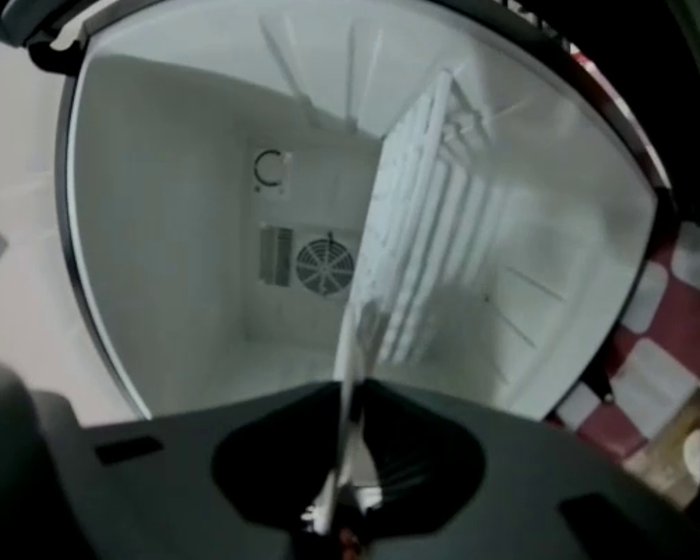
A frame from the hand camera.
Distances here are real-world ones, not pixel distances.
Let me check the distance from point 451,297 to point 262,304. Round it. 30 cm
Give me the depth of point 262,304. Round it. 31 cm
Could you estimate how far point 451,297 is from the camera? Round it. 32 cm
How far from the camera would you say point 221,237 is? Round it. 23 cm
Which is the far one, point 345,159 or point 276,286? point 276,286
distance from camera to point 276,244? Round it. 28 cm
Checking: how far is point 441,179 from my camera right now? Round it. 25 cm
